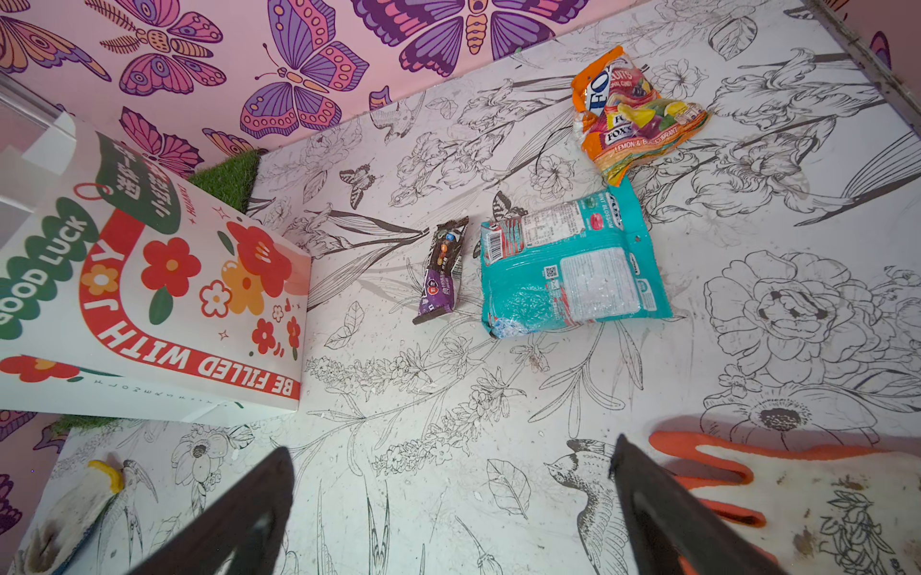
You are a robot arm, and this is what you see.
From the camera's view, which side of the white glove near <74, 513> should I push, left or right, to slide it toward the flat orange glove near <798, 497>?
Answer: left
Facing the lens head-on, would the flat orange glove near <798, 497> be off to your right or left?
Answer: left
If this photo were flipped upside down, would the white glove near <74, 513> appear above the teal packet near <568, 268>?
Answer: yes
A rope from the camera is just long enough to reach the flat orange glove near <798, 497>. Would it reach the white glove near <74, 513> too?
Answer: no
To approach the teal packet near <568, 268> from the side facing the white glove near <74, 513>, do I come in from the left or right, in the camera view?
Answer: left
